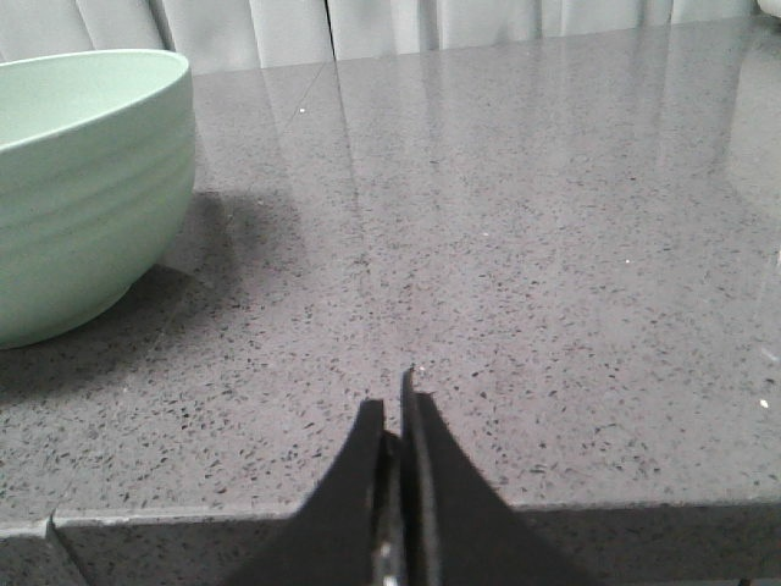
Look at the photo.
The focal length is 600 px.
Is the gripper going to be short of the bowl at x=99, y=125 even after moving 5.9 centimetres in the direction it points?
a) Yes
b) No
a
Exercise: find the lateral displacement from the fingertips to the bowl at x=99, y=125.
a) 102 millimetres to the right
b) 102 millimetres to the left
b
